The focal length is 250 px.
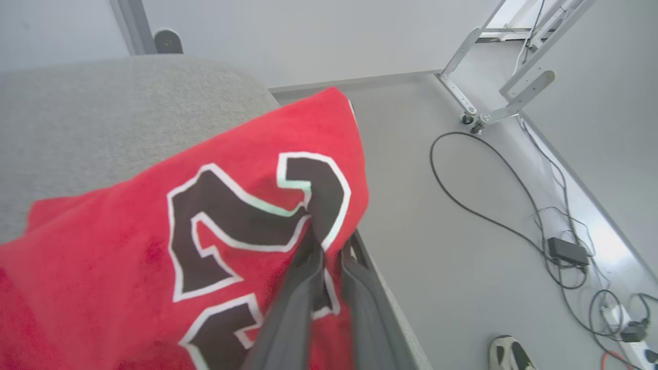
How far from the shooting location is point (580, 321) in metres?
0.64

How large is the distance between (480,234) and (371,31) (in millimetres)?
622

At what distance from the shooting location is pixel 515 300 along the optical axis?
626 mm

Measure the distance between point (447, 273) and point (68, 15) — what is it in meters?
0.83

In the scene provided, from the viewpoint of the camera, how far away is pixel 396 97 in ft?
2.88

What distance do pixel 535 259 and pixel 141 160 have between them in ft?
3.03

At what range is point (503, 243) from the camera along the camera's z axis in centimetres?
69.5

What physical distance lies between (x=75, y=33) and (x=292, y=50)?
38.2 cm

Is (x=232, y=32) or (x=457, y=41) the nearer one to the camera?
(x=232, y=32)

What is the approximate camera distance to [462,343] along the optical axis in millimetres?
532

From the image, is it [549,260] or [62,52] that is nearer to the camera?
[62,52]

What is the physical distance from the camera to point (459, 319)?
55.9 cm

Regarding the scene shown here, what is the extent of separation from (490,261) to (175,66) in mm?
785

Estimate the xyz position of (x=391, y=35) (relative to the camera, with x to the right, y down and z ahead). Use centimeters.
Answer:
(17.8, -41.9, 70.0)

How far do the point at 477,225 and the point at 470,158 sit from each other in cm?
23.4

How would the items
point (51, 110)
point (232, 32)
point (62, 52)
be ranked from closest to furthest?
point (51, 110)
point (62, 52)
point (232, 32)

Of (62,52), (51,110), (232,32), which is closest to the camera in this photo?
(51,110)

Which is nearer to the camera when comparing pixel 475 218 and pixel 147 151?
pixel 147 151

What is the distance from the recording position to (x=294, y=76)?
65.0 centimetres

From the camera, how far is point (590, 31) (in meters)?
0.61

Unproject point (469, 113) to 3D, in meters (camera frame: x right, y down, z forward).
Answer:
(0.504, -0.255, 0.896)

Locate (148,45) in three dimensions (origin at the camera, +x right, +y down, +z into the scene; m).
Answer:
(-0.303, -0.235, 0.415)

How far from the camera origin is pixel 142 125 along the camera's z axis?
0.23m
